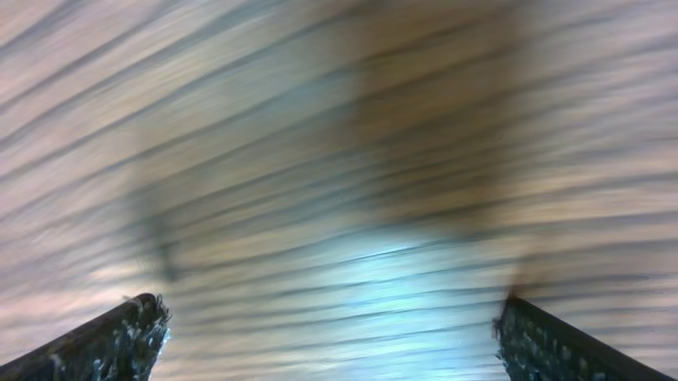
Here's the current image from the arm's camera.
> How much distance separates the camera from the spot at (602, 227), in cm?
8.0 cm
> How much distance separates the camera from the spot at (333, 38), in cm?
7.0 cm
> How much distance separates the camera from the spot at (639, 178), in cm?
7.4 cm
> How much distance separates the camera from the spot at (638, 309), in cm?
8.9 cm
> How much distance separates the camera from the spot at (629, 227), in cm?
8.0 cm
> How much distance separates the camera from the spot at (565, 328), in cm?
7.5 cm
